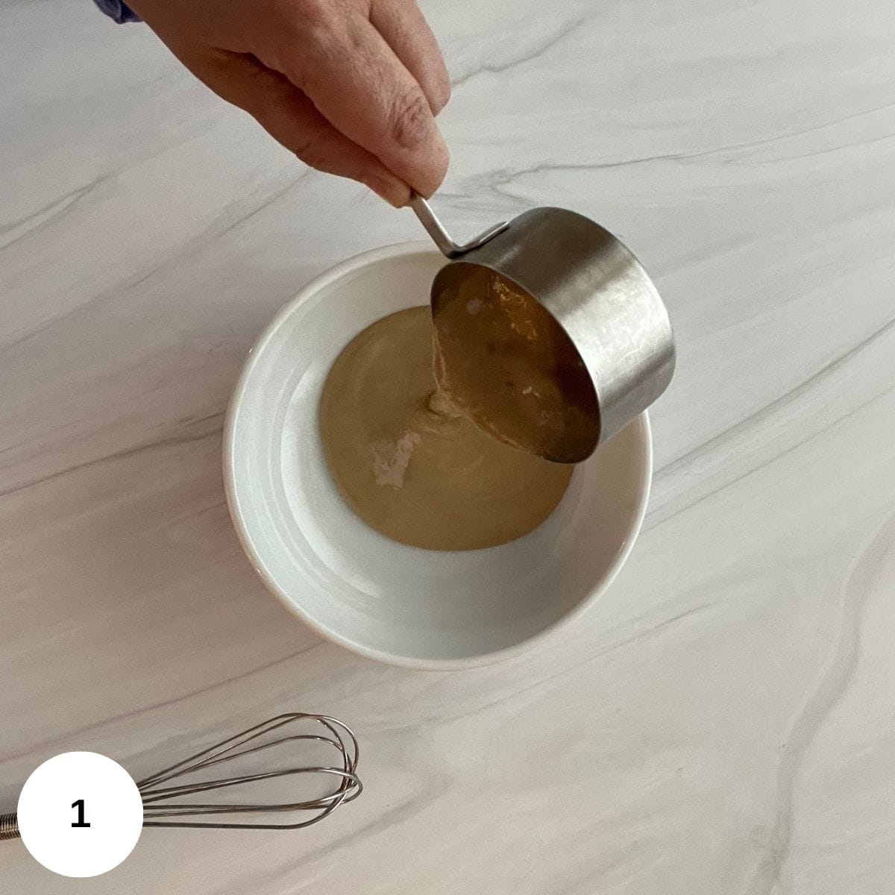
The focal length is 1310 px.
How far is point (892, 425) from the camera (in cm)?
47.8
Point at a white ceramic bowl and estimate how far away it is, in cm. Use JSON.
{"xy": [374, 564], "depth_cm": 46.3}
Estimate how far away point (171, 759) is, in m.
0.451
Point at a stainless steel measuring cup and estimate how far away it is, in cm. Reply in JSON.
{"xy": [573, 303], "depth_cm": 38.2}
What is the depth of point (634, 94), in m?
0.479
